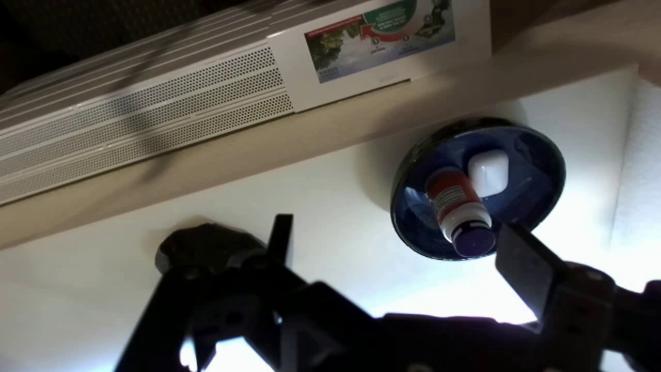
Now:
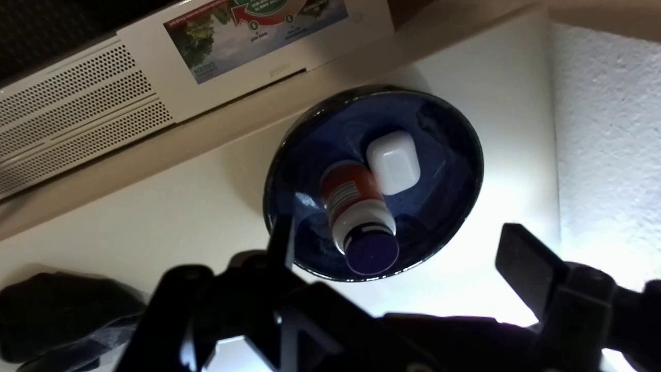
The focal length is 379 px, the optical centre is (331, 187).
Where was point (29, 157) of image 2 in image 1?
[177, 127]
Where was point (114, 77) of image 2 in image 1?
[256, 72]
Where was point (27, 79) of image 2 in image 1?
[190, 68]
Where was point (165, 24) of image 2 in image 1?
[305, 33]
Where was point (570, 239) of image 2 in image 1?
[620, 247]
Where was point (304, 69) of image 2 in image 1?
[409, 79]
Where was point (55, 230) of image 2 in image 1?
[222, 192]
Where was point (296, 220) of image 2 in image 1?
[403, 208]
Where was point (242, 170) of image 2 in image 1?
[367, 164]
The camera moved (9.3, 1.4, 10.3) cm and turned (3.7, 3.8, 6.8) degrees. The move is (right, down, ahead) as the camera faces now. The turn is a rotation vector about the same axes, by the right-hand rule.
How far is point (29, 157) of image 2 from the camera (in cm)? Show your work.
Same point in image 1: (177, 127)
Lens distortion: small
With the camera's turn undone = (177, 127) rotated by (-3.7, -3.8, -6.8) degrees = (143, 171)
Parallax in x = 143 - 29 = 114 px
Pixels from centre = 143 - 331 = -188 px
Depth = (focal length * move right - pixels from centre * move ahead) / parallax = (379 * 9.3 - (-188) * 10.3) / 114 = (3524.7 - (-1936.4)) / 114 = 5461.1 / 114 = 47.9 cm
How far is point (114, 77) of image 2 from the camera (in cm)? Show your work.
Same point in image 1: (256, 72)
Lens distortion: small
With the camera's turn undone = (256, 72) rotated by (-3.7, -3.8, -6.8) degrees = (219, 108)
Parallax in x = 219 - 114 = 105 px
Pixels from centre = 219 - 331 = -112 px
Depth = (focal length * move right - pixels from centre * move ahead) / parallax = (379 * 9.3 - (-112) * 10.3) / 105 = (3524.7 - (-1153.6)) / 105 = 4678.3 / 105 = 44.6 cm
